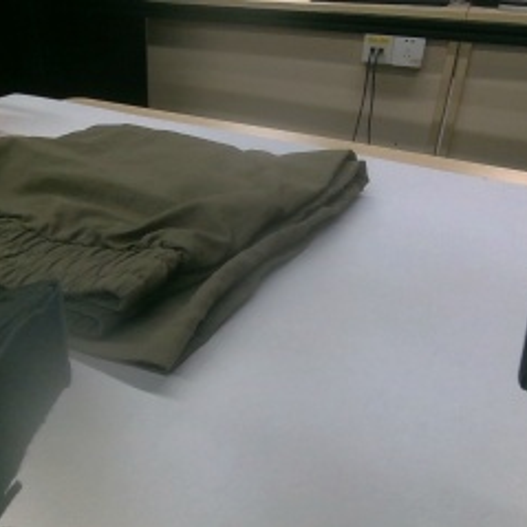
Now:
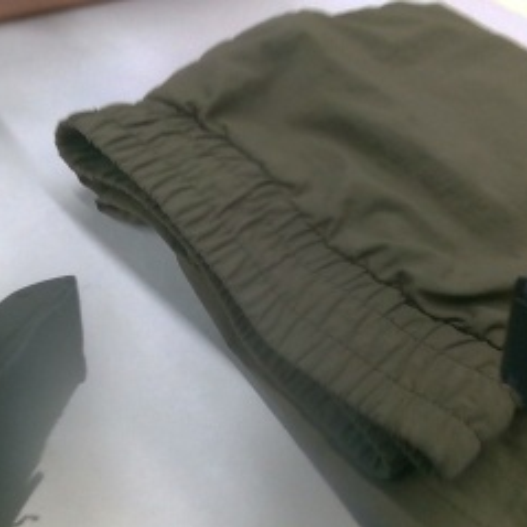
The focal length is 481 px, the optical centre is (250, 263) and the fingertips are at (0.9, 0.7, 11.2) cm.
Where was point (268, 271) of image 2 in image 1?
[7, 258]
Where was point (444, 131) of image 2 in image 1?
[124, 173]
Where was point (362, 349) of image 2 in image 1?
[73, 272]
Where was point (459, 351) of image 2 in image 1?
[133, 256]
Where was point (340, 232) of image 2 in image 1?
[57, 232]
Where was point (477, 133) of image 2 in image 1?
[149, 173]
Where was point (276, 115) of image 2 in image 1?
[5, 190]
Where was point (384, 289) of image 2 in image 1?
[89, 249]
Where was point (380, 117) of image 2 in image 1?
[77, 172]
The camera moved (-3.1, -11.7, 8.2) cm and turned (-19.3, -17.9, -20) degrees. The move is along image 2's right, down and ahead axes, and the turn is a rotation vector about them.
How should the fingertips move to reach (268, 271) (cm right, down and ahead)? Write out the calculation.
Match in image 1: (7, 258)
Lens distortion: small
Without the rotation = (7, 258) rotated by (19.3, 17.9, 20) degrees = (205, 41)
Shift in y = 41 − 271 = -230 px
Pixels from centre = 41 − 263 = -222 px
Depth = (focal length × move down − pixels from centre × move ahead) ÷ shift = (481 × (-11.7) − (-222) × 8.2) ÷ (-230) = (-5627.7 − (-1820.4)) ÷ (-230) = -3807.3 ÷ (-230) = 16.6 cm
Right of the camera = (x − centre x) × depth ÷ focal length = (268 − 250) × 16.6 ÷ 481 = 0.6 cm
Down from the camera = (y − centre y) × depth ÷ focal length = (271 − 263) × 16.6 ÷ 481 = 0.3 cm
From the fingertips = (right, down, depth) − fingertips = (0.6, 0.3, 16.6) − (0.9, 0.7, 11.2) = (-0.3, -0.4, 5.4) cm
Would the fingertips close on that exact spot? no
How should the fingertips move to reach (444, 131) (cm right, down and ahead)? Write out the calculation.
Match in image 1: (124, 173)
Lens distortion: small
Without the rotation = (124, 173) rotated by (19.3, 17.9, 20) degrees = (342, -24)
Shift in y = -24 − 131 = -155 px
Pixels from centre = -24 − 263 = -287 px
Depth = (focal length × move down − pixels from centre × move ahead) ÷ shift = (481 × (-11.7) − (-287) × 8.2) ÷ (-155) = (-5627.7 − (-2353.4)) ÷ (-155) = -3274.3 ÷ (-155) = 21.1 cm
Right of the camera = (x − centre x) × depth ÷ focal length = (444 − 250) × 21.1 ÷ 481 = 8.5 cm
Down from the camera = (y − centre y) × depth ÷ focal length = (131 − 263) × 21.1 ÷ 481 = -5.8 cm
From the fingertips = (right, down, depth) − fingertips = (8.5, -5.8, 21.1) − (0.9, 0.7, 11.2) = (7.6, -6.5, 9.9) cm
Would the fingertips close on that exact spot? no
